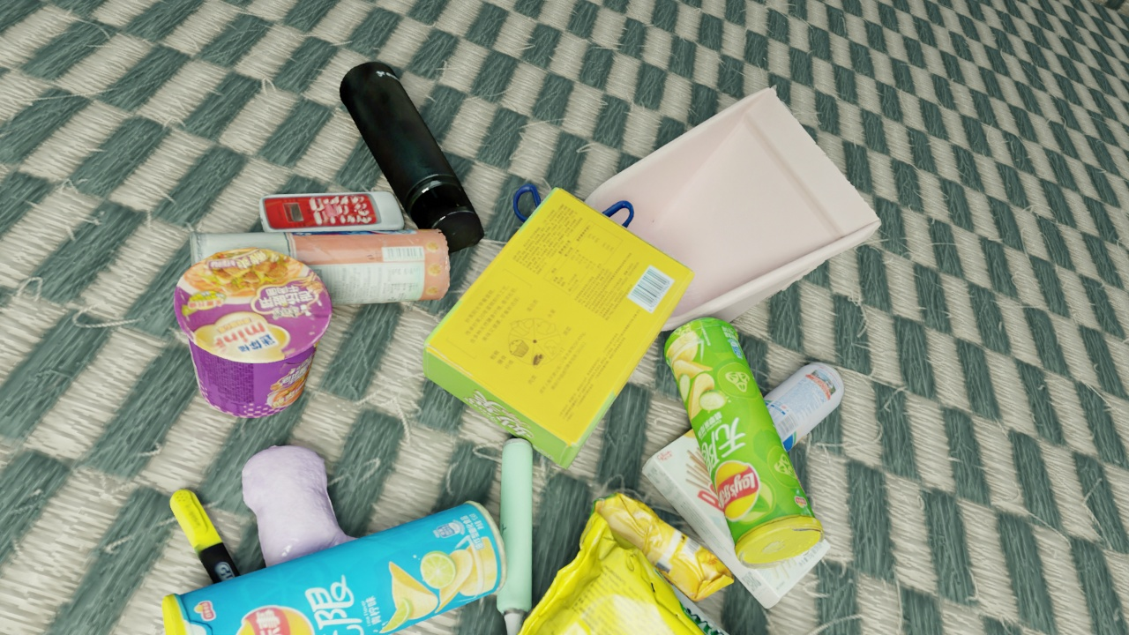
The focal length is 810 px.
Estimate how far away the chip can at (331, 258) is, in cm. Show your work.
Edges: (190, 263), (449, 259)
True size across the line of sight: about 23.0 cm
Size in pixels = sqrt((449 - 190)^2 + (263 - 259)^2) = 259 px
Depth = focal length * true size / size in pixels = 810 * 23.0 / 259 = 71.9 cm
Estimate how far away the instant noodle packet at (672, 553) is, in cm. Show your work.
Edges: (606, 497), (719, 590)
True size across the line of sight: about 11.0 cm
Size in pixels = sqrt((719 - 606)^2 + (590 - 497)^2) = 146 px
Depth = focal length * true size / size in pixels = 810 * 11.0 / 146 = 61.0 cm
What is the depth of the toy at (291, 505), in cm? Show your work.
Edges: (273, 445), (309, 553)
True size across the line of sight: about 8.3 cm
Size in pixels = sqrt((309 - 273)^2 + (553 - 445)^2) = 114 px
Depth = focal length * true size / size in pixels = 810 * 8.3 / 114 = 59.0 cm
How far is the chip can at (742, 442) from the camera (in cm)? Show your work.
Edges: (684, 325), (787, 559)
True size across the line of sight: about 22.2 cm
Size in pixels = sqrt((787 - 684)^2 + (559 - 325)^2) = 256 px
Depth = focal length * true size / size in pixels = 810 * 22.2 / 256 = 70.2 cm
